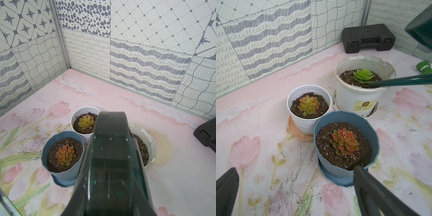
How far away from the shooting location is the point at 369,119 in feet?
1.560

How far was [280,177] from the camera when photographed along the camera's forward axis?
338mm

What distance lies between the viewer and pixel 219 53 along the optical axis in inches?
17.19

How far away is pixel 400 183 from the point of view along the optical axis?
0.362 m

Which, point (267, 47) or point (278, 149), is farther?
point (267, 47)

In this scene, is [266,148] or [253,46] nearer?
[266,148]

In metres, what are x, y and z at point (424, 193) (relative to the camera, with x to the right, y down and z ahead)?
(0.228, 0.188, 0.355)

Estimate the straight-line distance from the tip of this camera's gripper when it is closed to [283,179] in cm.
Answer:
29.7

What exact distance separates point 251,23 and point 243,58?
0.482 feet

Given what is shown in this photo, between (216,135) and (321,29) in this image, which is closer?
(216,135)

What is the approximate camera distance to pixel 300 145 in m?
0.397

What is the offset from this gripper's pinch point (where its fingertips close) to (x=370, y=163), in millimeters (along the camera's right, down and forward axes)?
(104, 50, 164)

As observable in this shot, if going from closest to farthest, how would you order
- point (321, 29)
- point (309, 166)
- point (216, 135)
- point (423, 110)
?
point (309, 166), point (216, 135), point (423, 110), point (321, 29)

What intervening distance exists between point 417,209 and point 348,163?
0.618 feet

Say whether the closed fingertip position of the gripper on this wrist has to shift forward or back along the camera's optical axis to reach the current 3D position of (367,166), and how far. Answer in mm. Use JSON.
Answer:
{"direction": "forward", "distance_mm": 160}

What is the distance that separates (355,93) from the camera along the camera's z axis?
0.372 metres

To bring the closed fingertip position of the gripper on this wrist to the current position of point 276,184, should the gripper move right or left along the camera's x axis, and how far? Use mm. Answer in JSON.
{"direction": "left", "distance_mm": 112}

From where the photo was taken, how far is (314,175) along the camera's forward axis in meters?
0.348

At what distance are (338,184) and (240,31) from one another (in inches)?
25.10

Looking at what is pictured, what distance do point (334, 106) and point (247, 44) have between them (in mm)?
473

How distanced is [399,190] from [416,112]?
0.862 feet

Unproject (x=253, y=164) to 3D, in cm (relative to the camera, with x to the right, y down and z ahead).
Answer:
(-22.4, 17.0, 35.0)

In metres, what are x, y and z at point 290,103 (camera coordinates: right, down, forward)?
(-0.106, -0.013, 0.364)

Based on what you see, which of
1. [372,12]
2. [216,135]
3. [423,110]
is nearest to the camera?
[216,135]

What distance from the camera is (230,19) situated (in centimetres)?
40.2

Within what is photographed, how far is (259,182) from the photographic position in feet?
1.065

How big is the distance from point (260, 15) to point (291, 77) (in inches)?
11.24
